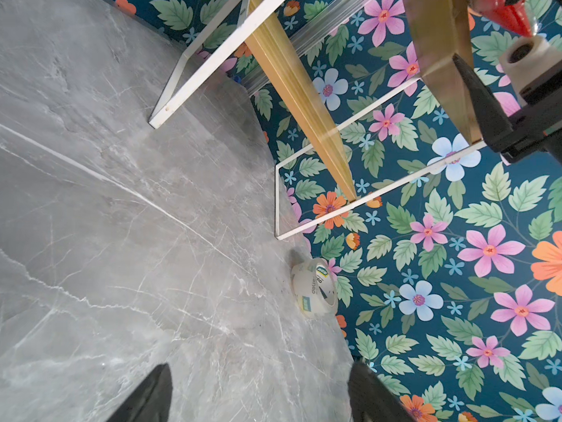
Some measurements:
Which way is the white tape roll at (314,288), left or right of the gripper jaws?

Right, judging by the image.

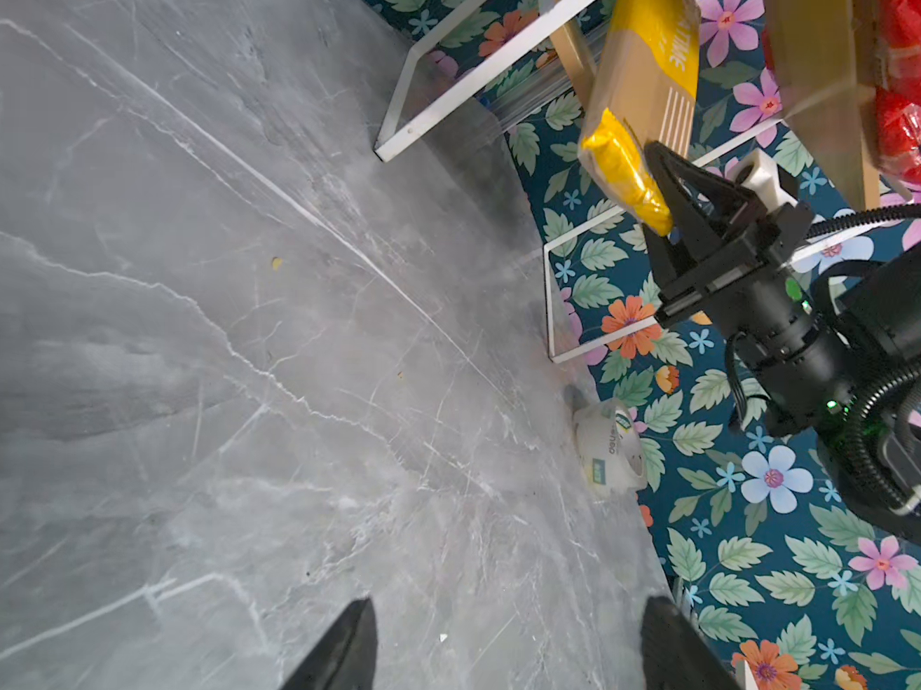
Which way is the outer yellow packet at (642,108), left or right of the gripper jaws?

Right, judging by the image.

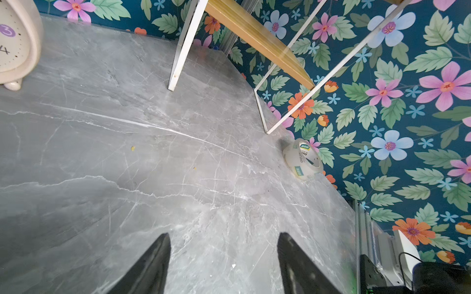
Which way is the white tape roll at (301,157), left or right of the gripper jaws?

Right, judging by the image.

